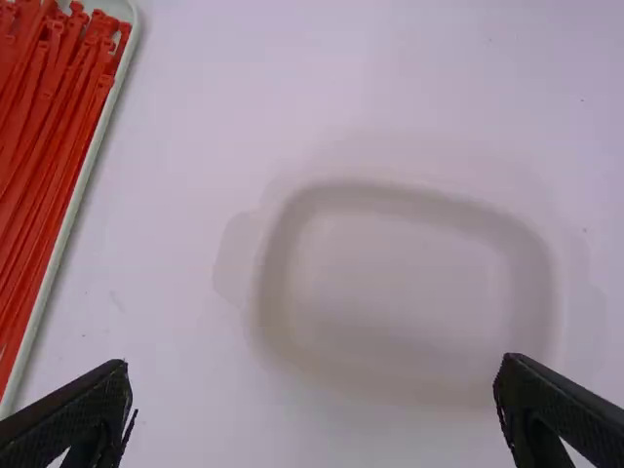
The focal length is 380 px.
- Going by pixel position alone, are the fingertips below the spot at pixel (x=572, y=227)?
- Yes.
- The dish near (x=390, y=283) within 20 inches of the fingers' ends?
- Yes.
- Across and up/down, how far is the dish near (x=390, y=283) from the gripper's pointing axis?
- Right 2.1 inches and down 2.9 inches.
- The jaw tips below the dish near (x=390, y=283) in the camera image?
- Yes.
